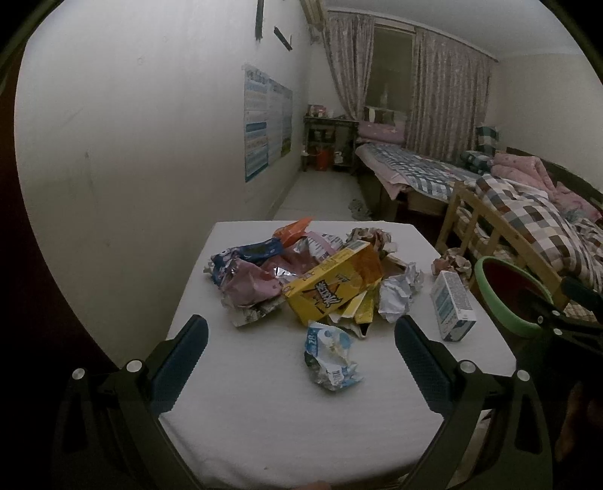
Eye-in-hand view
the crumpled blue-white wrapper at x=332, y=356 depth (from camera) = 24.2 cm
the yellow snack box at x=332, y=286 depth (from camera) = 29.9 cm
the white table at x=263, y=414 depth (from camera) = 20.5 cm
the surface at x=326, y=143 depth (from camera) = 288.7 cm
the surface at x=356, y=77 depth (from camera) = 235.6 cm
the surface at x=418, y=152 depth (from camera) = 275.7 cm
